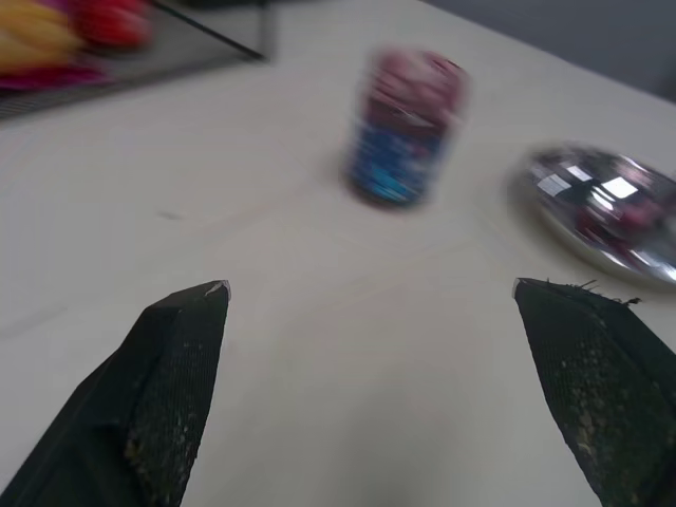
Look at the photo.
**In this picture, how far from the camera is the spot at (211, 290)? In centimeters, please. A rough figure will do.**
9

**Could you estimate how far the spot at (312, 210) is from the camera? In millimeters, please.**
230

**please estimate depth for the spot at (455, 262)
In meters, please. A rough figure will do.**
0.22

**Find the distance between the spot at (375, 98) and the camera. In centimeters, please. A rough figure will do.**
22

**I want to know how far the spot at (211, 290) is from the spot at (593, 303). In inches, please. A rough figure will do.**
3

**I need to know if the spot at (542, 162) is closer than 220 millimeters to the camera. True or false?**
false

